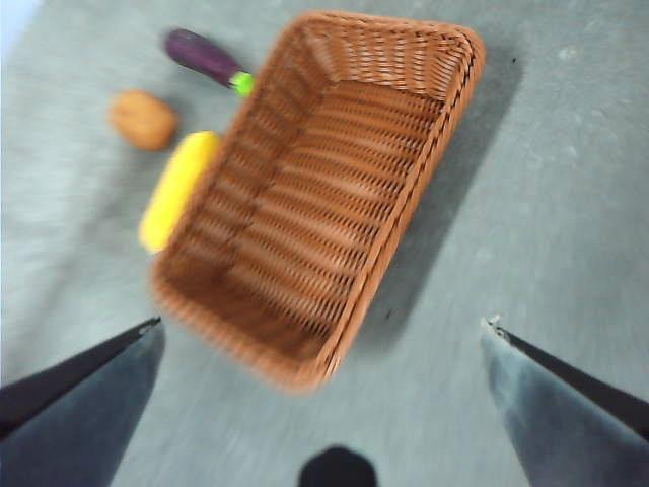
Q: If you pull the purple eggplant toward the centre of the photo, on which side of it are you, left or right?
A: right
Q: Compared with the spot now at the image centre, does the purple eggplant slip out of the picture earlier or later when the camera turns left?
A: later
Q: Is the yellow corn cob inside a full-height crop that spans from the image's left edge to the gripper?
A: yes
